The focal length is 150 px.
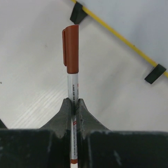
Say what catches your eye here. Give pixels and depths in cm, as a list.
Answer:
- red-capped marker (71, 49): 13.0 cm

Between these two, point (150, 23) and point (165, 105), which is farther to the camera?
point (165, 105)

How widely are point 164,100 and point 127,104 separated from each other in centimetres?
5.6

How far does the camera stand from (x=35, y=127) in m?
0.241

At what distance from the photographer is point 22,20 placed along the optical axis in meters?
0.281

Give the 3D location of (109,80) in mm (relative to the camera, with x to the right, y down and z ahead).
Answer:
(41, -5, 249)

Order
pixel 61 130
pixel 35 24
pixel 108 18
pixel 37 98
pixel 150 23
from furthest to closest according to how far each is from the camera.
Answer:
pixel 35 24
pixel 37 98
pixel 108 18
pixel 150 23
pixel 61 130

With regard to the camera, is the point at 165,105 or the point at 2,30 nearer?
the point at 165,105

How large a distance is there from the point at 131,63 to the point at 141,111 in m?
0.079

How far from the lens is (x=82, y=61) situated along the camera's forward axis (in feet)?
0.845

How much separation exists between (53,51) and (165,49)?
17.3 centimetres

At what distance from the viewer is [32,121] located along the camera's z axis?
243 mm

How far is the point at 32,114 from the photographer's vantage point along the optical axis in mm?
245

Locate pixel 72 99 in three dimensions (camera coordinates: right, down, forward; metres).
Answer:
(-0.010, 0.014, 0.141)

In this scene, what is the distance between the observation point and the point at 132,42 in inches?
8.85

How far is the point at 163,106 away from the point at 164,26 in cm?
11.6

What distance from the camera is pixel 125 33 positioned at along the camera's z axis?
225 mm

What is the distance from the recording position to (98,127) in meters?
0.081
